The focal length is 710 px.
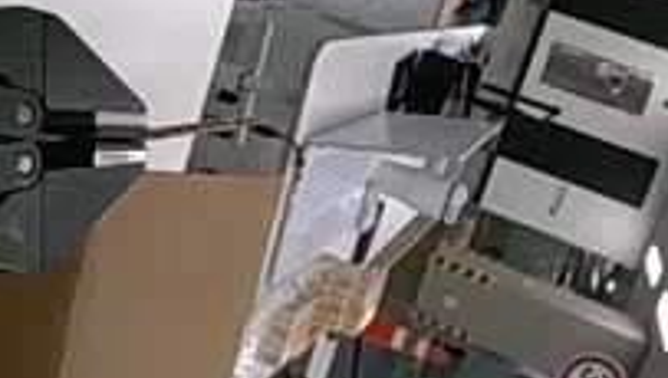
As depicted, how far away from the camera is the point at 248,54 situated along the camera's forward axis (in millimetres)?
2173

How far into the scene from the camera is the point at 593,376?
4.75 metres

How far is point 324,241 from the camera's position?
1305 millimetres

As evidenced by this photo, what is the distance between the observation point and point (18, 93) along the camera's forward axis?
153mm

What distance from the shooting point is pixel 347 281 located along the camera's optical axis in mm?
1299

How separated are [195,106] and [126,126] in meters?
0.35

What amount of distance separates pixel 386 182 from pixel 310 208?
40.2 centimetres

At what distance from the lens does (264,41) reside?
215.0 centimetres

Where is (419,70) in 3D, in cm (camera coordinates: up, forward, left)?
(25.2, 148.9, -18.3)

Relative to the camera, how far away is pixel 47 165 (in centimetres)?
16.7

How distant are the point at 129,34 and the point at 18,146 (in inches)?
11.65

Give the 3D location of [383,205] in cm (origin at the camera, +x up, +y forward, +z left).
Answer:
(-3.6, 162.9, -11.6)

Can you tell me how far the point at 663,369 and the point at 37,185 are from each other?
24.653ft

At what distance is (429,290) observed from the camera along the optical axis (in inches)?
339.03

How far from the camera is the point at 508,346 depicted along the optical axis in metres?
8.33

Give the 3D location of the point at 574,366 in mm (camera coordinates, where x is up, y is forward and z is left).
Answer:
(-1219, 4780, -1646)
